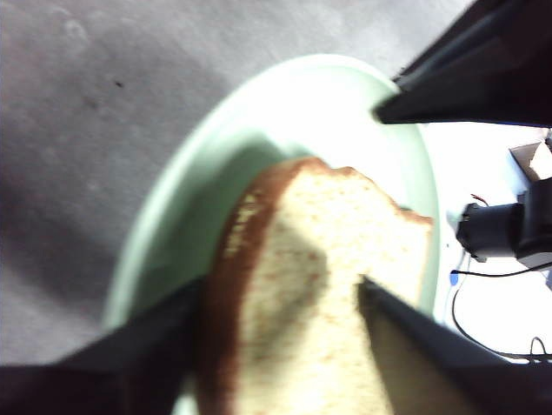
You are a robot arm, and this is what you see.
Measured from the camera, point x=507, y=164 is 548 millimeters away.
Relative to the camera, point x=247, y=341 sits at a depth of 108 millimeters.
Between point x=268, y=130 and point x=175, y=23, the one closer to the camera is point x=268, y=130.
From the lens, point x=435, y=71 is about 164 millimeters away.
